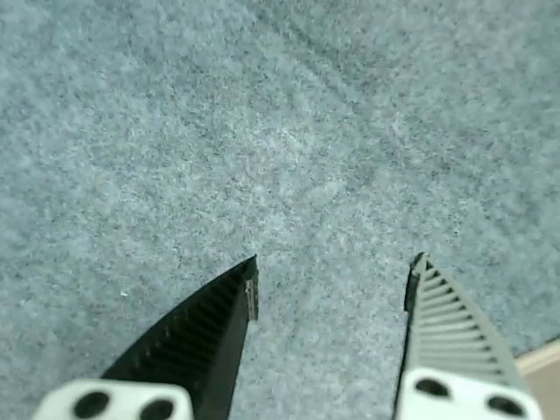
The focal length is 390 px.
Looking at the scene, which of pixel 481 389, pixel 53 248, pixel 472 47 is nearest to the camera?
pixel 481 389

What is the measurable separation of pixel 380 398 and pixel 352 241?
76 millimetres

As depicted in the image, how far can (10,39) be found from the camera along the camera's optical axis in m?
0.13

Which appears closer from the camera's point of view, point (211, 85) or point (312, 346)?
point (211, 85)

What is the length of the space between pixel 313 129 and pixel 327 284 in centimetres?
6.2

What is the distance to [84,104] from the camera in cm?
13.9

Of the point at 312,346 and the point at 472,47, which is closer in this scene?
the point at 472,47

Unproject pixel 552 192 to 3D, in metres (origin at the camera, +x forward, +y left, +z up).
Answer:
(0.150, -0.104, 0.006)

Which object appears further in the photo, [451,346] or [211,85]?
[211,85]

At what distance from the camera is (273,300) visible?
162 mm

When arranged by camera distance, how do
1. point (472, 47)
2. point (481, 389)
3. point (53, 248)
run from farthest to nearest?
point (53, 248) → point (472, 47) → point (481, 389)

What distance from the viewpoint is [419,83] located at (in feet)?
0.45

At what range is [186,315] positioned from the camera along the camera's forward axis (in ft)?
0.33

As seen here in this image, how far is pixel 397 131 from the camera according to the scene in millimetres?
142

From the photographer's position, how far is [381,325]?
166 millimetres

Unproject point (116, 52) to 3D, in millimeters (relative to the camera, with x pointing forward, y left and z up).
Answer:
(134, 55, 53)

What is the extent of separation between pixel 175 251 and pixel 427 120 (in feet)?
0.35

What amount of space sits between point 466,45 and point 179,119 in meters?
0.10

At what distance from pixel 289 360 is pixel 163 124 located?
4.29 inches

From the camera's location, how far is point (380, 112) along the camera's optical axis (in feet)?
0.46

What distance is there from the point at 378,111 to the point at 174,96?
7.2cm

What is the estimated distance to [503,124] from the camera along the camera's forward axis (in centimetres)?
14.2

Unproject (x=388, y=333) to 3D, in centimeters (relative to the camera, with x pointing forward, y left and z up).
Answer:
(16.7, -4.7, -5.3)
